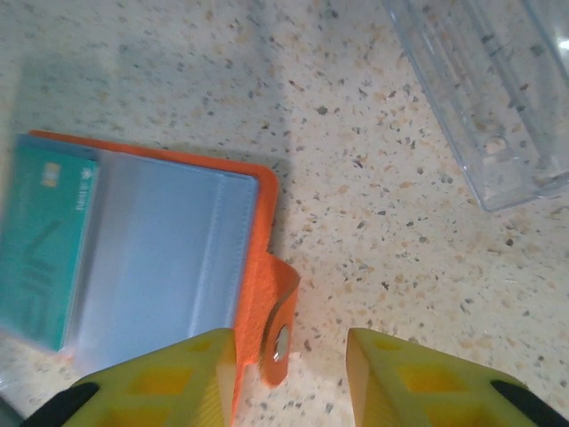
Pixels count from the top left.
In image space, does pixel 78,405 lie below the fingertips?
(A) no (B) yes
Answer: (B) yes
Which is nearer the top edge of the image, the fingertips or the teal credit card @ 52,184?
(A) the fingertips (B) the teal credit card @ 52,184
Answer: (B) the teal credit card @ 52,184
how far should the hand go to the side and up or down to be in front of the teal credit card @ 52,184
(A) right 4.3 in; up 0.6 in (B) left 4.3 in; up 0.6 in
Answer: (B) left 4.3 in; up 0.6 in
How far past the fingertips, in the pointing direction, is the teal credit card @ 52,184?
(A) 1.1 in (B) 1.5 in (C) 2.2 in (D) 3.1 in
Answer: (D) 3.1 in
